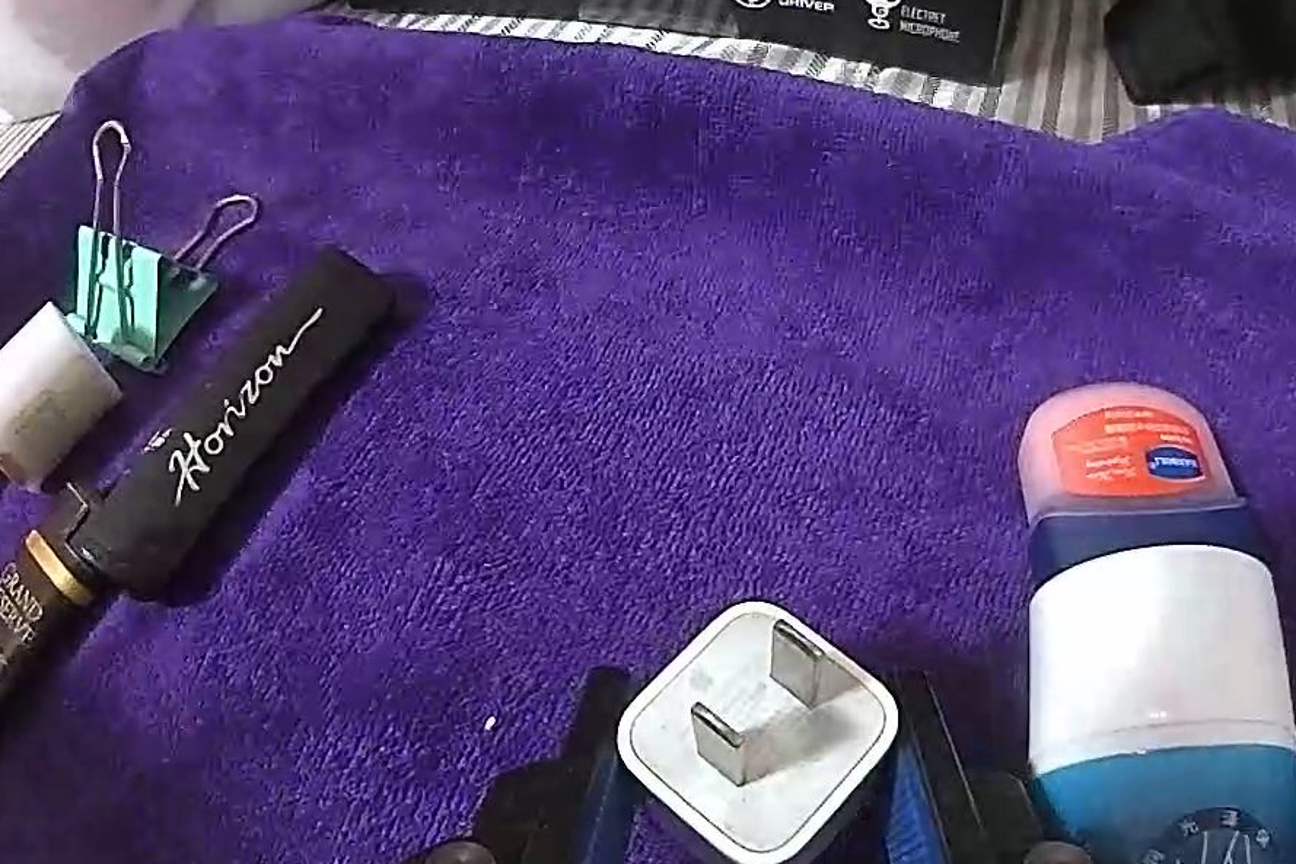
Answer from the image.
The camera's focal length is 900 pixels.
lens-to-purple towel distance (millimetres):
164
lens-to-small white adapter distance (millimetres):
102
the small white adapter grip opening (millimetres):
28
